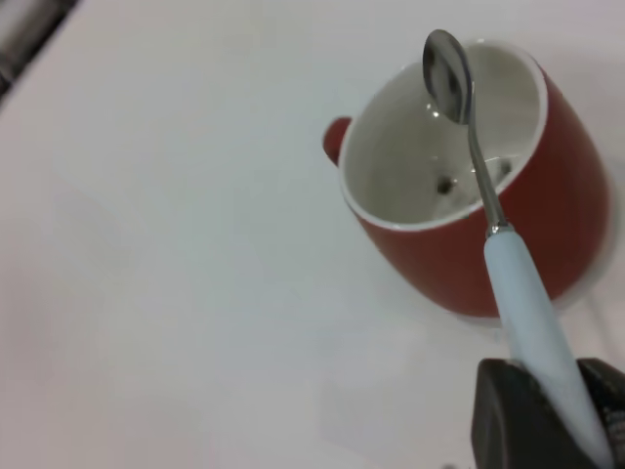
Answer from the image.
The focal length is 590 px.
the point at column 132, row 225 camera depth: 436 millimetres
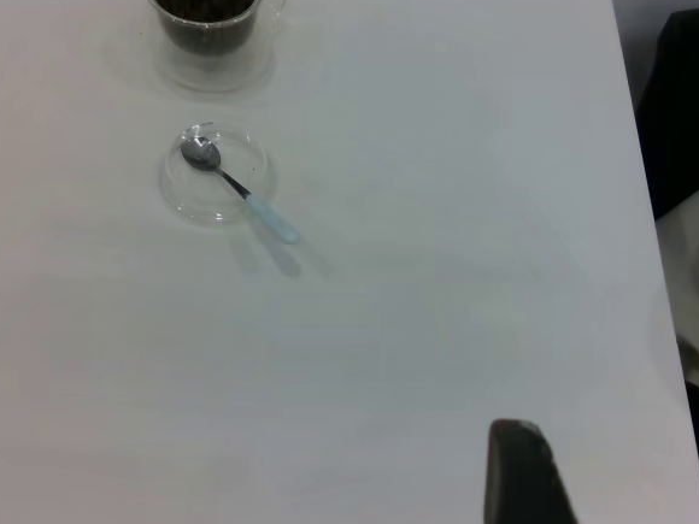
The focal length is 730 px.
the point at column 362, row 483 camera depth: 452 millimetres
